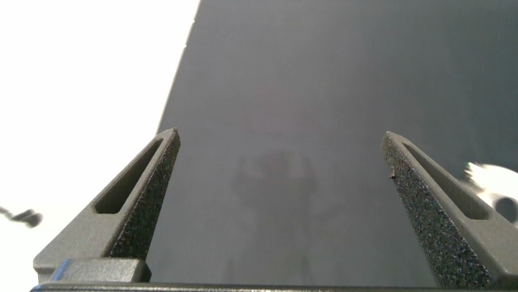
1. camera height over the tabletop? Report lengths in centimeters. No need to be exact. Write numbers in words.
Forty-one centimetres.
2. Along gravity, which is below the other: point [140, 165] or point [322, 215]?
Point [322, 215].
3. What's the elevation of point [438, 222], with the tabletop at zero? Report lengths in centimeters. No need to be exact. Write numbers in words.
Thirty-three centimetres.
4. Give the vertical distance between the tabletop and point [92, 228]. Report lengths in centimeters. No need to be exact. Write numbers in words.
Thirty-four centimetres.
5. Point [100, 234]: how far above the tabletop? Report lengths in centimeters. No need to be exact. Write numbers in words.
Thirty-four centimetres.
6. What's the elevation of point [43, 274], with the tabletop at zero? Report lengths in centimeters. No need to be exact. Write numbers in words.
Thirty-five centimetres.
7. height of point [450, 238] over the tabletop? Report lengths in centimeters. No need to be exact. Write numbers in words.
Thirty-three centimetres.
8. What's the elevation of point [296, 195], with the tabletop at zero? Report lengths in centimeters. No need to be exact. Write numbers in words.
Zero centimetres.
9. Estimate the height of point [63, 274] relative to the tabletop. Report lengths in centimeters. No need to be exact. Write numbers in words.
Thirty-five centimetres.
